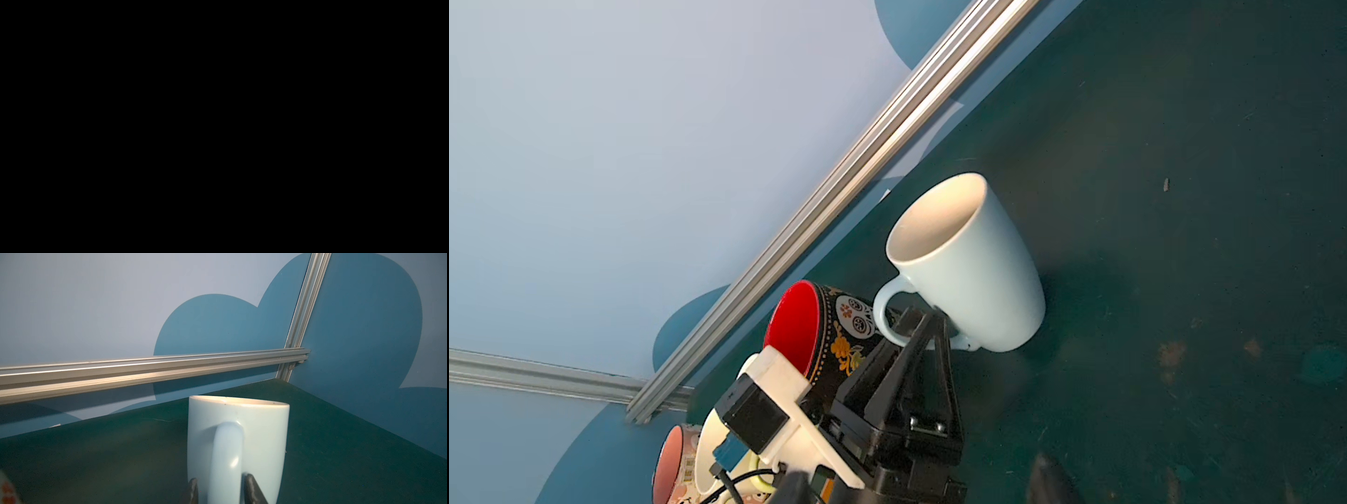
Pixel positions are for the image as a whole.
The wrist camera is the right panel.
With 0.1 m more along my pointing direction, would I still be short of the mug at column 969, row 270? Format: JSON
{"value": true}
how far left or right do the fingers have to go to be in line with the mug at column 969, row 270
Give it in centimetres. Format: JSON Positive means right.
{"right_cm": 4.9}
